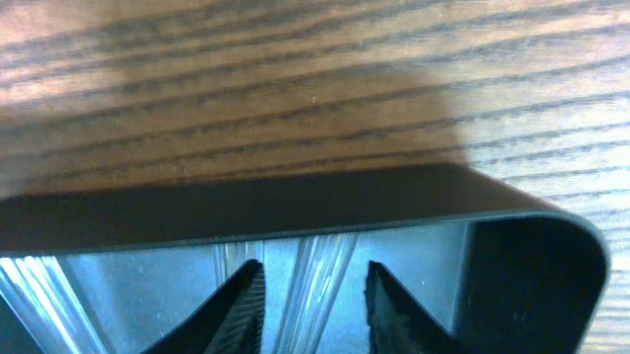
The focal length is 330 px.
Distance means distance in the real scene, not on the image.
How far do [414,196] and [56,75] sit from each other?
0.340 feet

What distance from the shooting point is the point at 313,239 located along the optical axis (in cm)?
11.5

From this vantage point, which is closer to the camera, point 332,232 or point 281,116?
point 332,232

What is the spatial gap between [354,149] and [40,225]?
84 mm

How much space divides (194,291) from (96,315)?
0.042m

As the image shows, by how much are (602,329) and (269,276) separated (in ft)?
0.492

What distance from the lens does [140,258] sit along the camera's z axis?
11.7 centimetres

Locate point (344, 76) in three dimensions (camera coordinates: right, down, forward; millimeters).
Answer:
(9, -29, 95)

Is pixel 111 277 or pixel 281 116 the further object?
pixel 111 277

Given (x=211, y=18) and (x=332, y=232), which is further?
(x=211, y=18)

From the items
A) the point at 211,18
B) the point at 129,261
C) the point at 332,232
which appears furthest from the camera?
the point at 129,261

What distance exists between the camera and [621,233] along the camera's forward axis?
122mm

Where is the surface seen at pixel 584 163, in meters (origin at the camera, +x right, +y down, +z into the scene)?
(0.091, -0.005, 0.109)

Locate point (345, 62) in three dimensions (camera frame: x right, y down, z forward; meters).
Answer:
(0.009, -0.033, 0.093)

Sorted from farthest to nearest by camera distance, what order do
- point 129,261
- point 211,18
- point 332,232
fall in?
point 129,261
point 211,18
point 332,232

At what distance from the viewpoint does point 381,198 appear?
7.7 cm

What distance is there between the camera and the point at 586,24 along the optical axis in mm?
92

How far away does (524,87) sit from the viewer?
98 mm

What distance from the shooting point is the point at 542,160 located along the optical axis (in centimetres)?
10.8

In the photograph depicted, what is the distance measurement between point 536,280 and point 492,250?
0.059ft

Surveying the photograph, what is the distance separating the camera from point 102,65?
91mm

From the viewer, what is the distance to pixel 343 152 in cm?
10.4
